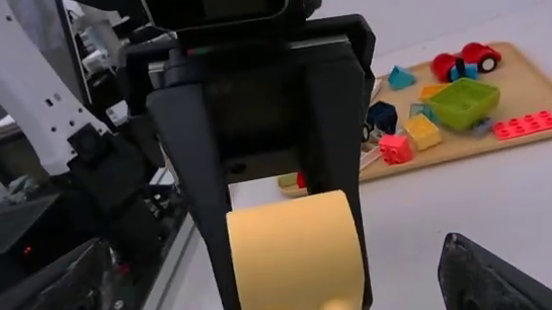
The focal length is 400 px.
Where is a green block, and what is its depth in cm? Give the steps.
Position in the image: (465, 104)
Opposite edges: (437, 122), (490, 85)
Size in pixels = √((490 - 437)² + (122 - 85)²) = 65 px
Physical size ≈ 7.8 cm
Distance = focal length · physical size / size in pixels = 400 · 7.8 / 65 = 48.0 cm
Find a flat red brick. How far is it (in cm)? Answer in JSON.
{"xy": [527, 124], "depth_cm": 45.8}
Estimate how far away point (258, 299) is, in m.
0.10
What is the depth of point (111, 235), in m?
0.45
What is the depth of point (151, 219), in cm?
49.1
